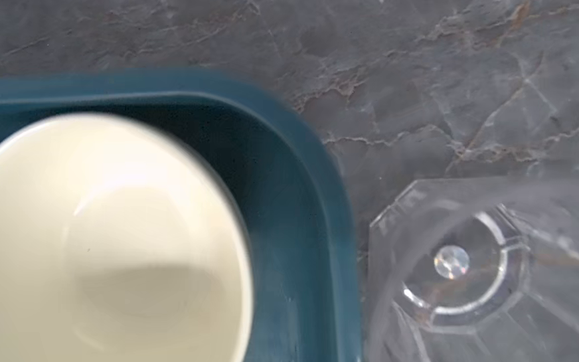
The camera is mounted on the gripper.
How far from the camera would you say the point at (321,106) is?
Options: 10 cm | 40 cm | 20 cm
20 cm
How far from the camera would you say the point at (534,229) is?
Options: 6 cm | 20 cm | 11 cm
20 cm
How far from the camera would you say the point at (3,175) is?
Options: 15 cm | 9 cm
15 cm
